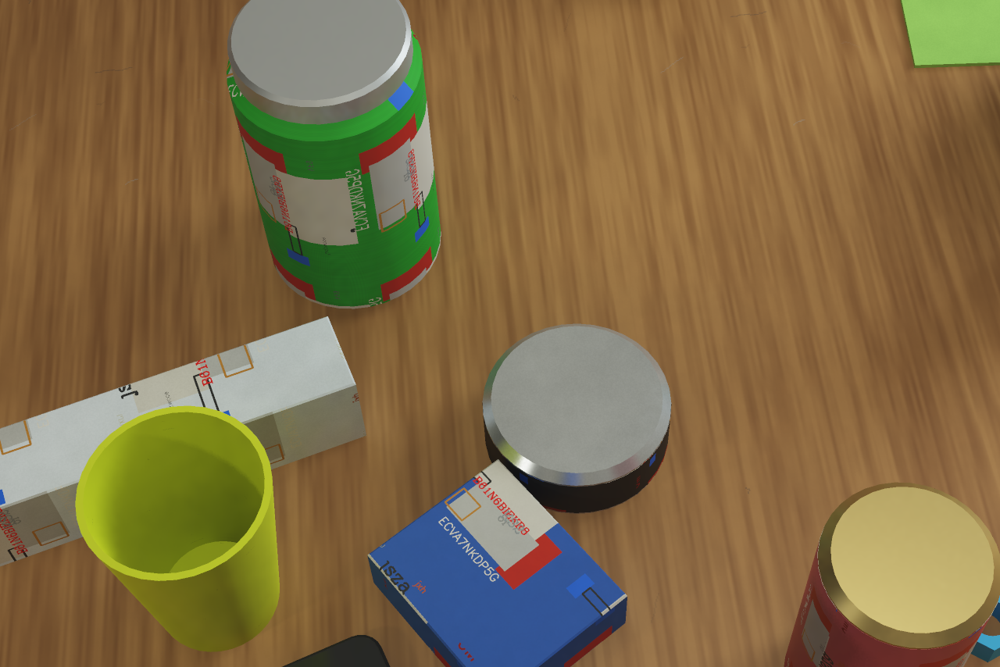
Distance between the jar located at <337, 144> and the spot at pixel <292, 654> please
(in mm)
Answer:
221 millimeters
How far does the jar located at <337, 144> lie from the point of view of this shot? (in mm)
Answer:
694 millimeters
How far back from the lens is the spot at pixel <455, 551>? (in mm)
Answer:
697 millimeters
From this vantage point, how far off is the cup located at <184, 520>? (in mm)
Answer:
714 millimeters
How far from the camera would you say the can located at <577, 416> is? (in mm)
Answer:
725 millimeters
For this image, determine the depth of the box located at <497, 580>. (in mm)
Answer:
688 millimeters
